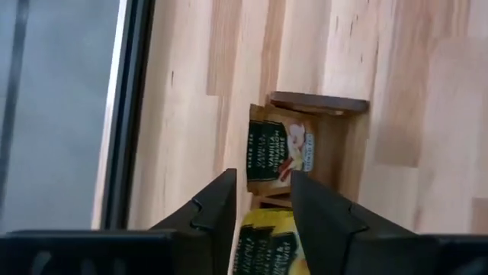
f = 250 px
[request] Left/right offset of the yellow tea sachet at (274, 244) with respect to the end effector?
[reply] Measured sideways from the fingers, the position of the yellow tea sachet at (274, 244) is 1.0 cm right.
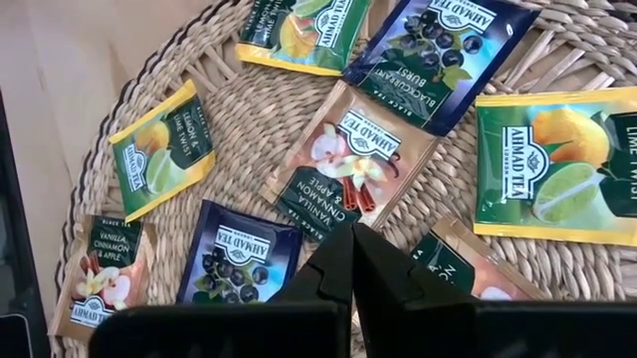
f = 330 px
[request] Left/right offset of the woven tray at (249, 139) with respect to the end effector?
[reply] Measured sideways from the fingers, the position of the woven tray at (249, 139) is 5.3 cm left.
